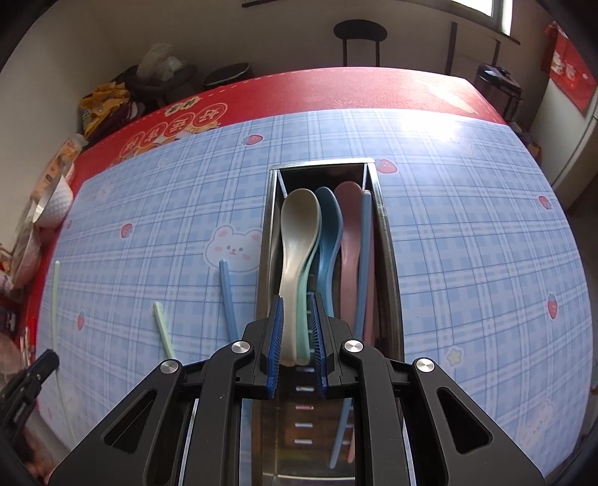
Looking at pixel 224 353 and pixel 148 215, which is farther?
pixel 148 215

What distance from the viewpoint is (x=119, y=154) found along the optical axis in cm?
39.0

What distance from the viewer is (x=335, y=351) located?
76 mm

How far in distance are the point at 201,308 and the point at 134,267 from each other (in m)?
0.119

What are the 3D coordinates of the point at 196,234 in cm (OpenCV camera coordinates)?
(-10.7, -1.5, 23.7)

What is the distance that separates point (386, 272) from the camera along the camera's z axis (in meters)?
0.147

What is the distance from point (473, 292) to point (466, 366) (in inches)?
2.62

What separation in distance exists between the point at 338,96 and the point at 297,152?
0.533 ft

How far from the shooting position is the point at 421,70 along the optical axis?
83.0 cm

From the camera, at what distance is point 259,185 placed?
0.828 feet

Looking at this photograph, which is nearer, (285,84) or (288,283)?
(288,283)

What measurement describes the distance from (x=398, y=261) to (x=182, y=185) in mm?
277

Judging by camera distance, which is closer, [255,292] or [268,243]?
[268,243]

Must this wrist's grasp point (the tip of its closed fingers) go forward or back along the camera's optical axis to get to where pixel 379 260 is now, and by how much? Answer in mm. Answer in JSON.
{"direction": "forward", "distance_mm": 28}

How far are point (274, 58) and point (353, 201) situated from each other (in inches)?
44.34

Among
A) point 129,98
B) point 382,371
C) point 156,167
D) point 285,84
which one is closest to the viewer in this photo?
point 382,371

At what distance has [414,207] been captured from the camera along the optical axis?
0.682 feet

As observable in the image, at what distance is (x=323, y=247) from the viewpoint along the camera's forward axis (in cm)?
18.2

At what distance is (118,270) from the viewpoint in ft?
0.779

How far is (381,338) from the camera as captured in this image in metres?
0.144

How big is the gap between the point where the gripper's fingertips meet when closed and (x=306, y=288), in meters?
0.038

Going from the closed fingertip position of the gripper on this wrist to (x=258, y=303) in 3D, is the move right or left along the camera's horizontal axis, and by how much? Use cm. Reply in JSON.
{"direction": "left", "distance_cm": 2.6}

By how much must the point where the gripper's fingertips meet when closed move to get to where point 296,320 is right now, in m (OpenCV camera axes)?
(0.000, 0.014, 0.028)

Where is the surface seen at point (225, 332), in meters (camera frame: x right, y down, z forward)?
(-0.060, 0.073, 0.185)

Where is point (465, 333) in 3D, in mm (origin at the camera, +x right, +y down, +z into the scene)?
(145, 73, 147)

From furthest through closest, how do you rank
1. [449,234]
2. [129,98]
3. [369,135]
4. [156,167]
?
[129,98]
[156,167]
[369,135]
[449,234]

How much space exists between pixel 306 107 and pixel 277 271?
0.279 meters
